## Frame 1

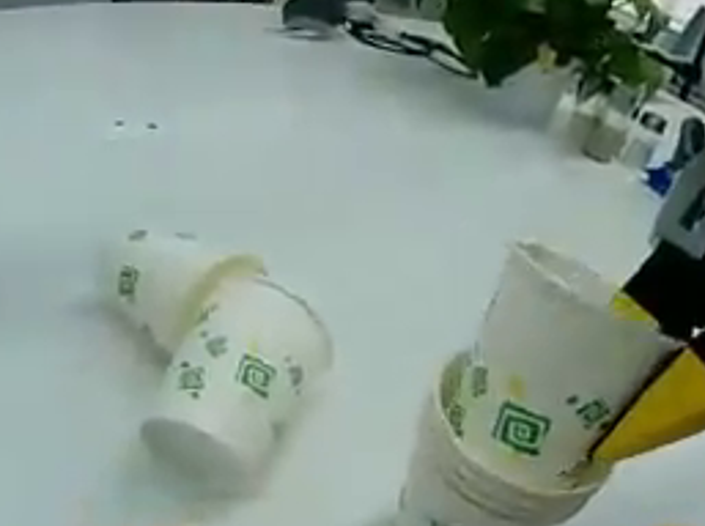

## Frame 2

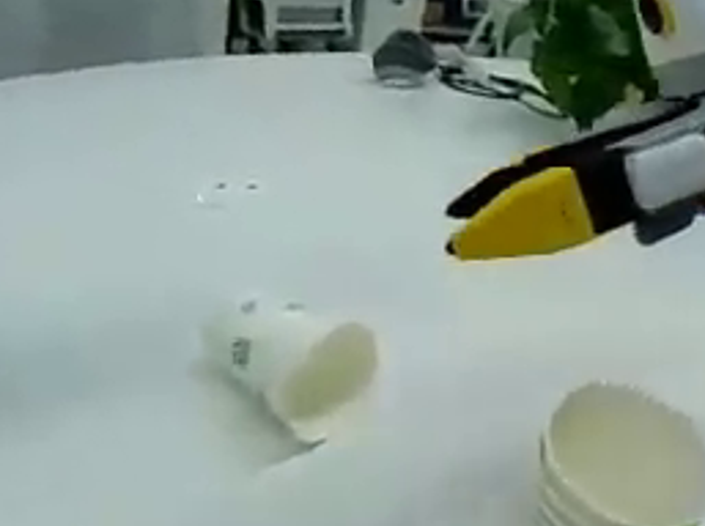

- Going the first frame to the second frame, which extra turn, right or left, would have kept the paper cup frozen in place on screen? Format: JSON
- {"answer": "left"}
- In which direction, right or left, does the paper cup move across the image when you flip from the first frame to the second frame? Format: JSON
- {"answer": "left"}
